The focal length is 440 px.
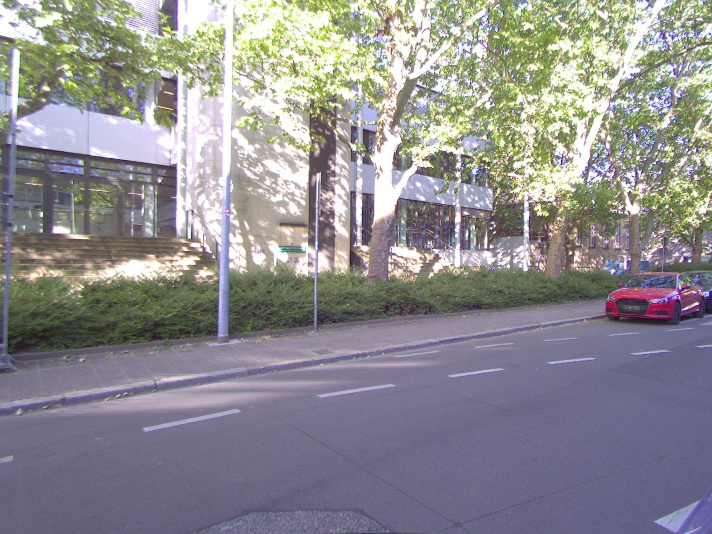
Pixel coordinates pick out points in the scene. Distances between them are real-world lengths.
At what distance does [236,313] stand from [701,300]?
526 inches

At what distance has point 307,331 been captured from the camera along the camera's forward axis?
9.26 m

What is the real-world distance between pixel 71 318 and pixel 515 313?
10863 mm

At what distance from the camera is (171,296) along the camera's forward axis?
871cm

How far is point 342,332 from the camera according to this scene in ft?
29.8

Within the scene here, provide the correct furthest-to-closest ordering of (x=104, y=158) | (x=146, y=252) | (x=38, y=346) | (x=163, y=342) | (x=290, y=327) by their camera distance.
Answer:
(x=104, y=158), (x=146, y=252), (x=290, y=327), (x=163, y=342), (x=38, y=346)

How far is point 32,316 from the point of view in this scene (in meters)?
6.85

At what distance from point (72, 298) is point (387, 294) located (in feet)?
20.8

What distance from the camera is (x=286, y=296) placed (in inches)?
379

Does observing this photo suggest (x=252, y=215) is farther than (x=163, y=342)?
Yes

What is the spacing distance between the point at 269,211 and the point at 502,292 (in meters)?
9.32

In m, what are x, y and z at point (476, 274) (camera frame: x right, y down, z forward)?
(4.21, 0.24, 15.24)

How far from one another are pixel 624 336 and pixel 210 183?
46.7ft

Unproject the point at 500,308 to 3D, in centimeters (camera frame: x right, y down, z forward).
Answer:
(448, 124, 1351)

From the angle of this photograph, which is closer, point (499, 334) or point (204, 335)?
point (204, 335)

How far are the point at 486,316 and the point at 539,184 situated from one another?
18.2ft

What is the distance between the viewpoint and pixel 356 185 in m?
21.4

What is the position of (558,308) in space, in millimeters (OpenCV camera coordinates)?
(6664, 1315, 14229)

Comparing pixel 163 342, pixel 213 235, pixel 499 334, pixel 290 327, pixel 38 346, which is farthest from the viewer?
pixel 213 235

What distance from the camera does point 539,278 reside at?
647 inches

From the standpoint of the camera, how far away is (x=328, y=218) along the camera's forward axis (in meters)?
19.3

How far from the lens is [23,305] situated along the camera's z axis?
6826 millimetres
